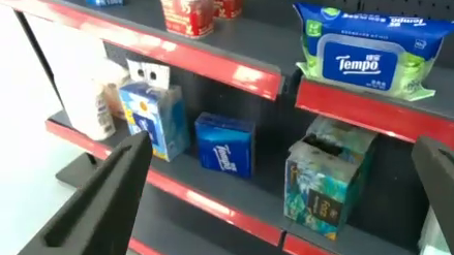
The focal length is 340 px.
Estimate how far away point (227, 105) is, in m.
1.055
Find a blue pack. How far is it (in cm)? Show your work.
Location: (370, 52)
Edges: (368, 90), (377, 14)
Size in pixels = sqrt((377 - 368)^2 + (90 - 14)^2) = 77 px
Physical size ≈ 9.5 cm
Depth = focal length * physical size / size in pixels = 340 * 9.5 / 77 = 41.9 cm
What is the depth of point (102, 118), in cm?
103.6
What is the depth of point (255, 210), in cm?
83.4
